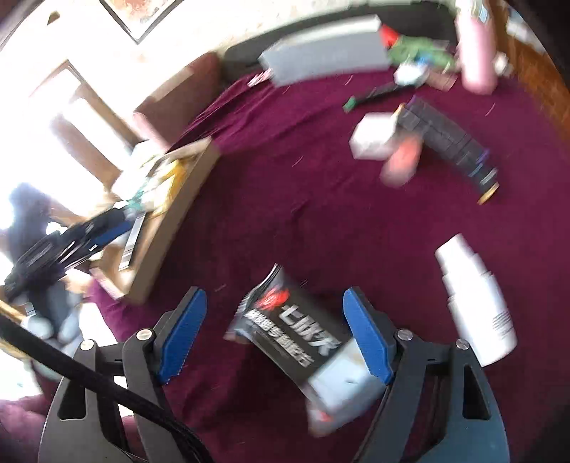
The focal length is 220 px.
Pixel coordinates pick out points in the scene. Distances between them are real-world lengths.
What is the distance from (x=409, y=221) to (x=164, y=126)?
1.518 m

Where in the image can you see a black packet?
(292, 335)

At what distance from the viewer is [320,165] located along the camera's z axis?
0.788 feet

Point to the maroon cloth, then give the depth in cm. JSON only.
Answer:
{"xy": [285, 221], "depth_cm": 22.0}

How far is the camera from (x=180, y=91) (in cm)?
122.0

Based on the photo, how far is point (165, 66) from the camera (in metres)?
1.575

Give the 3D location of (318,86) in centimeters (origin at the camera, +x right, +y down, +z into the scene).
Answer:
(8.8, -29.2, 35.7)

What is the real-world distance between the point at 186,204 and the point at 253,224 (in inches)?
5.78

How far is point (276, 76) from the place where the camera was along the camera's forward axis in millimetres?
421

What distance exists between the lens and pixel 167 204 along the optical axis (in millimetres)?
326

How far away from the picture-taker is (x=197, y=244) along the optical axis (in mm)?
266

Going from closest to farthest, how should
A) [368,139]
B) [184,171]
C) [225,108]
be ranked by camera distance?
[368,139] < [184,171] < [225,108]

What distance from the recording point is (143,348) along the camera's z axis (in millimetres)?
60

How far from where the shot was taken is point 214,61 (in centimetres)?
137.3

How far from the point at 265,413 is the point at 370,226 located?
177 mm

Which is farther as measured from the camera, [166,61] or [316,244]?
[166,61]

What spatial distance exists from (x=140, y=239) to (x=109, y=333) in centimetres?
18.1

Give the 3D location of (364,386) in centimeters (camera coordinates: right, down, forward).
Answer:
(5.8, 9.8, 10.7)

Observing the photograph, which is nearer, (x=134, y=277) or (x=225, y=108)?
(x=134, y=277)
